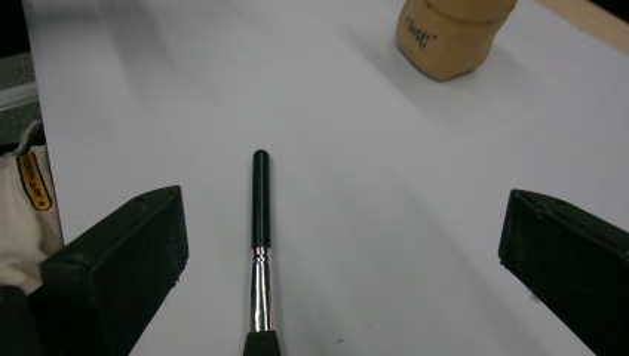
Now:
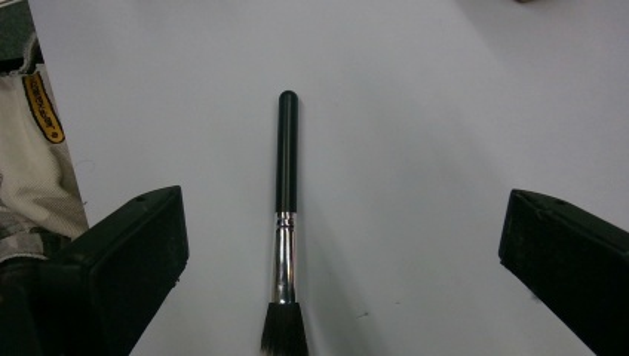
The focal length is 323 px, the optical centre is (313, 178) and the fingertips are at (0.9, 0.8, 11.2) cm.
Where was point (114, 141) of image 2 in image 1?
[104, 199]
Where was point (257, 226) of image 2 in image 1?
[233, 267]
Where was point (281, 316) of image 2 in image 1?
[258, 344]
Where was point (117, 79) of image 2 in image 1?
[111, 148]
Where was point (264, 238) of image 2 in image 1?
[241, 275]
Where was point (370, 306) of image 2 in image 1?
[343, 331]
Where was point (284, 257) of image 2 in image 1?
[260, 288]
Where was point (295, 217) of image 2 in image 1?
[270, 252]
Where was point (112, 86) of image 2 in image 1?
[105, 154]
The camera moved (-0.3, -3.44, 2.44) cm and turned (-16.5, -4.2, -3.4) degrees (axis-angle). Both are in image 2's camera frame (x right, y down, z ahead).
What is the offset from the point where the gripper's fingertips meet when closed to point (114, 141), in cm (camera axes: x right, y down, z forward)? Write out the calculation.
In image 1: (104, 199)
Lens distortion: small
Without the rotation = (104, 199) rotated by (16.5, 4.2, 3.4) degrees = (133, 94)
Shift in y = 94 - 141 = -47 px
Pixels from centre = 94 - 178 = -84 px
Depth = (focal length × move down - pixels from centre × move ahead) / shift = (323 × (-3.44) - (-84) × 2.44) / (-47) = (-1111.12 - (-204.96)) / (-47) = -906.16 / (-47) = 19.3 cm
Right of the camera = (x - centre x) × depth / focal length = (114 - 313) × 19.3 / 323 = -11.9 cm
Down from the camera = (y - centre y) × depth / focal length = (141 - 178) × 19.3 / 323 = -2.2 cm
From the fingertips = (right, down, depth) - fingertips = (-11.9, -2.2, 19.3) - (0.9, 0.8, 11.2) = (-12.8, -3.0, 8.1) cm
If I closed now, would that point be between the fingertips? no
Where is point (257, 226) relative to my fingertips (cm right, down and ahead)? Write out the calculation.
In image 1: (233, 267)
Lens distortion: small
Without the rotation = (233, 267) rotated by (16.5, 4.2, 3.4) degrees = (258, 167)
Shift in y = 167 - 226 = -59 px
Pixels from centre = 167 - 178 = -11 px
Depth = (focal length × move down - pixels from centre × move ahead) / shift = (323 × (-3.44) - (-11) × 2.44) / (-59) = (-1111.12 - (-26.84)) / (-59) = -1084.28 / (-59) = 18.4 cm
Right of the camera = (x - centre x) × depth / focal length = (257 - 313) × 18.4 / 323 = -3.2 cm
Down from the camera = (y - centre y) × depth / focal length = (226 - 178) × 18.4 / 323 = 2.7 cm
From the fingertips = (right, down, depth) - fingertips = (-3.2, 2.7, 18.4) - (0.9, 0.8, 11.2) = (-4.1, 1.9, 7.2) cm
If I closed now, would that point be between the fingertips? no
